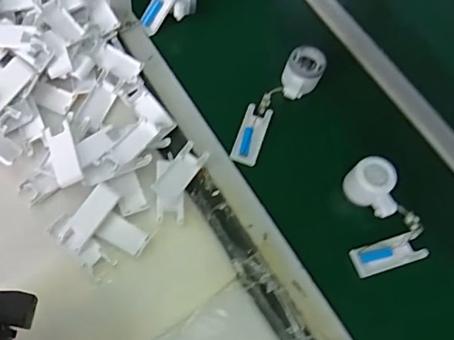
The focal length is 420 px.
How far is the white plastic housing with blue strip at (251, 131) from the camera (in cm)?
66.6
